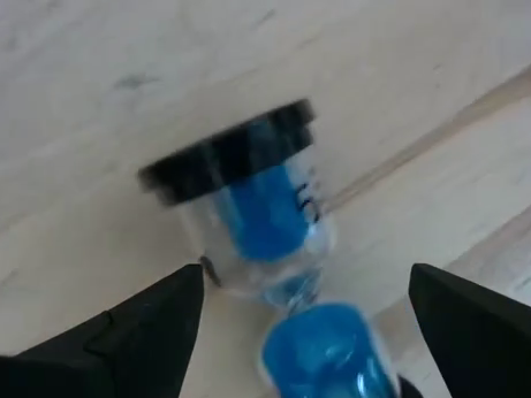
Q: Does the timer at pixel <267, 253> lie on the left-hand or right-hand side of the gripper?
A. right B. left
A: B
